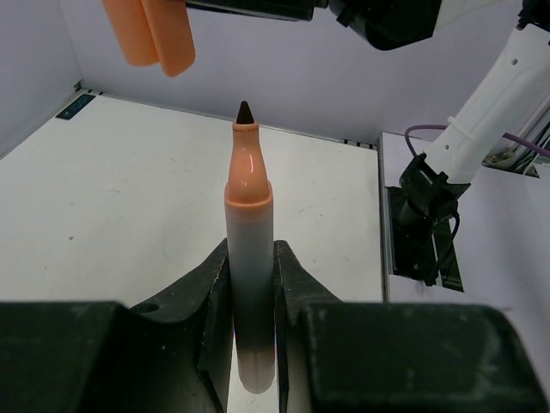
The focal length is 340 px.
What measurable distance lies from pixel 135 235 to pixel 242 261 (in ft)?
1.528

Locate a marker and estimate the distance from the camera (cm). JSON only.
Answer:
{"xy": [249, 215], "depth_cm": 10.2}

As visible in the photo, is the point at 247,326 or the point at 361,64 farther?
the point at 361,64

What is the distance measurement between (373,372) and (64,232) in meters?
0.588

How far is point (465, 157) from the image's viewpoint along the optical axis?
0.439 meters

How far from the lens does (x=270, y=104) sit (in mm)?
780

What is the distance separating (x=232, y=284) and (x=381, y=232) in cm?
53.4

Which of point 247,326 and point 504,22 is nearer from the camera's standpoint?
point 247,326

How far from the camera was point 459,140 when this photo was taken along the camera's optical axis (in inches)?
17.21

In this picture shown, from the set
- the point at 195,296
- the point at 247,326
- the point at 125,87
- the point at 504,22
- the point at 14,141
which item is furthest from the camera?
the point at 125,87

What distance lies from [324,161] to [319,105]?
145 millimetres

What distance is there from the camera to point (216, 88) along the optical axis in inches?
30.61

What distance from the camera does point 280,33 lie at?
67.0 cm

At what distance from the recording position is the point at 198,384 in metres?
0.066

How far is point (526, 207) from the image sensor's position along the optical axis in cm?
67.6

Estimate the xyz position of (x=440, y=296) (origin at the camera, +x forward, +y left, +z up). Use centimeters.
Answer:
(51.4, -26.4, -13.3)

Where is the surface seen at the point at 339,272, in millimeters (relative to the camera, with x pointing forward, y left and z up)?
(525, -111, -97)

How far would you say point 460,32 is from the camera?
0.610 m
